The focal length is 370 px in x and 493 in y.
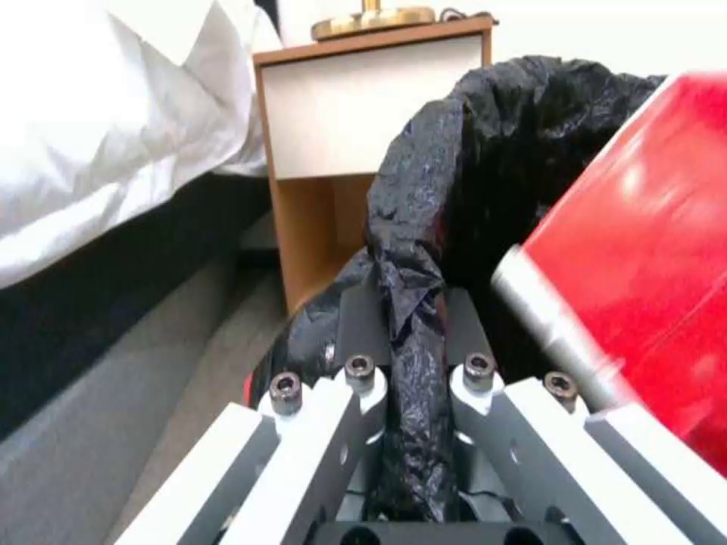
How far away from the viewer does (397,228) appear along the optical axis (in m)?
0.11

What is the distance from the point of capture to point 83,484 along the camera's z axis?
44.7 cm

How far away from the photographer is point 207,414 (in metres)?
0.65

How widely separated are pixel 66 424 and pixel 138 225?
0.636ft

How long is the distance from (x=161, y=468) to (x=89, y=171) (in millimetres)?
364

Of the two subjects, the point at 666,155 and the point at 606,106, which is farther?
the point at 606,106

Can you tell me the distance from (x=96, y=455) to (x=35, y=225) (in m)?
0.25

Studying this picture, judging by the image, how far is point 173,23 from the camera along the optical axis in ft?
1.23

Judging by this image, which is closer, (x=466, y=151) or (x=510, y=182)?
(x=466, y=151)

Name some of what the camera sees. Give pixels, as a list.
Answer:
- black bag [413, 362]

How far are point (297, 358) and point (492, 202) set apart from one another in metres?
0.09

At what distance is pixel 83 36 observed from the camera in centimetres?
36.8

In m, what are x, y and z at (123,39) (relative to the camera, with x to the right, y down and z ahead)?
(-0.263, -0.191, 0.400)

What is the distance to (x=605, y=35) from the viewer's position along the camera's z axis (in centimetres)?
77.0

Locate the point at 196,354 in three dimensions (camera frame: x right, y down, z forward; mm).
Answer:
(-350, 124, 765)

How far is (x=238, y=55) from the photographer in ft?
1.61

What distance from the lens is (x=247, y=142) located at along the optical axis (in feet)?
2.19

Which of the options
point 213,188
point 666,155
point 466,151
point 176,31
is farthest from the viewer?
point 213,188
